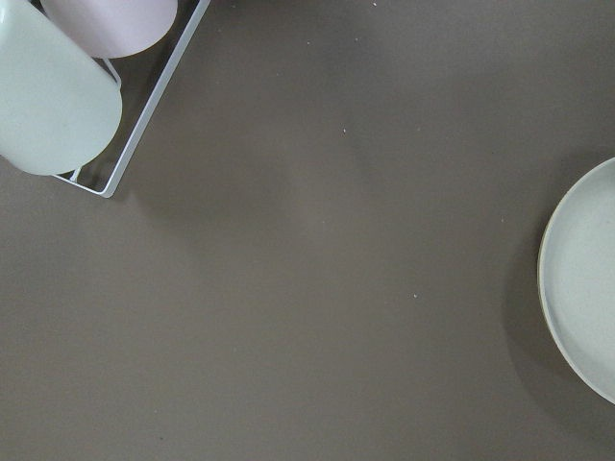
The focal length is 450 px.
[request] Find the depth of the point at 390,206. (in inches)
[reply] Approx. 13.7 inches.
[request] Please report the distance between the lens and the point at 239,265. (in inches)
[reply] Approx. 13.2 inches.
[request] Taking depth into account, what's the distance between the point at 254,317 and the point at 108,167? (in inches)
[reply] Approx. 6.2 inches.
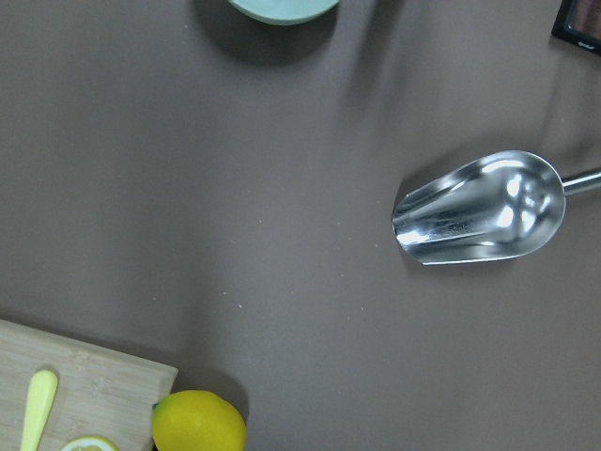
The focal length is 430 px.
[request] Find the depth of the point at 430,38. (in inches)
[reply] Approx. 16.3 inches.
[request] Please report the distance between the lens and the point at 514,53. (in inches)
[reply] Approx. 16.6 inches.
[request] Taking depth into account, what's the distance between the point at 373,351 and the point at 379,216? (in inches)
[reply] Approx. 5.3 inches.
